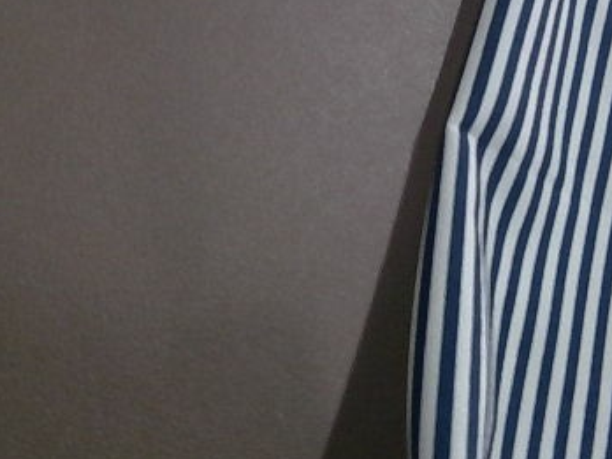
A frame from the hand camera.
(1) What distance separates the surface at (85, 155) from the surface at (412, 261)?
[a] 150 mm
[b] 315 mm
[c] 663 mm
[d] 71 mm
Solution: d
(2) What depth would a depth sensor at the camera report for the surface at (197, 350)?
[a] 158 mm
[b] 333 mm
Solution: a
(3) Check which of the surface at (125, 234) and the surface at (579, 284) is farther from the camera.
[a] the surface at (579, 284)
[b] the surface at (125, 234)
Solution: a
(4) The surface at (25, 257) and the surface at (412, 261): which one is nearer to the camera?
[a] the surface at (25, 257)
[b] the surface at (412, 261)
Solution: a
(5) Say the depth of the surface at (227, 44).
[a] 98 mm
[b] 168 mm
Solution: b
(6) Camera distance of the surface at (85, 155)?
[a] 39 mm
[b] 77 mm
[c] 154 mm
[d] 20 mm
Solution: c
